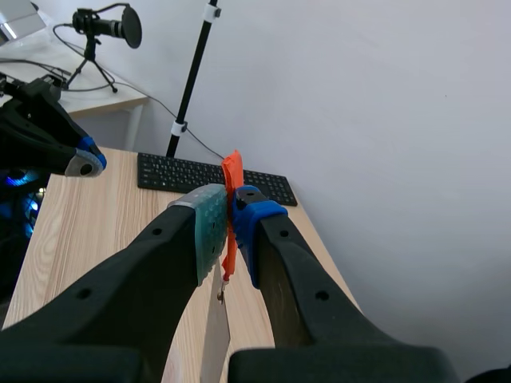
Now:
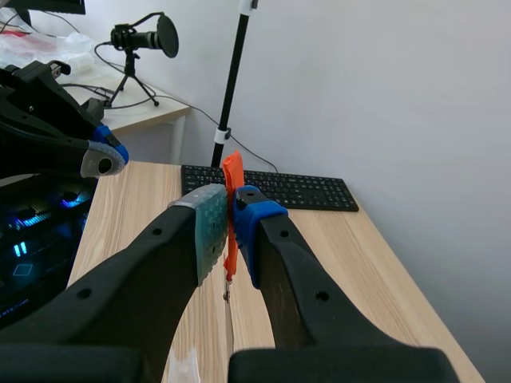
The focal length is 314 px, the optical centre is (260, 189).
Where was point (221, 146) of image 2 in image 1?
[177, 138]
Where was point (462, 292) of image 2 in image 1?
[378, 279]
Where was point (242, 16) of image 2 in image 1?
[205, 22]
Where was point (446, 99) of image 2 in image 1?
[374, 116]
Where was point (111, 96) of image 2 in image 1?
[68, 78]
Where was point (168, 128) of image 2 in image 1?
[125, 116]
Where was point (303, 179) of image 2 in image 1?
[250, 175]
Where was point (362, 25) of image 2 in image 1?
[311, 44]
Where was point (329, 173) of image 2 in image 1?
[273, 170]
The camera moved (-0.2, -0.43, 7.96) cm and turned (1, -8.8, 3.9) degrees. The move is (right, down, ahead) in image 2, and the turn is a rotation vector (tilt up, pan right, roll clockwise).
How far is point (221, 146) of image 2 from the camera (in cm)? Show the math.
Match in image 1: (177, 138)
Lens distortion: small
Corrected for the turn = (177, 138) rotated by (-1, 8.8, -3.9) degrees = (224, 149)
Parallax in x = 224 - 221 = 3 px, too small to triangulate
Estimated depth ≈ 75.5 cm
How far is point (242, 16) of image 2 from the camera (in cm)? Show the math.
Match in image 1: (205, 22)
Lens distortion: small
Corrected for the turn = (205, 22) rotated by (-1, 8.8, -3.9) degrees = (243, 34)
Parallax in y = 34 - 16 = 18 px
Pixels from centre = 34 - 189 = -155 px
Depth = (focal length · move down - pixels from centre · move ahead) / parallax = (314 · (-0.43) - (-155) · 7.96) / 18 = (-135.02 - (-1233.8)) / 18 = 1098.78 / 18 = 61.0 cm
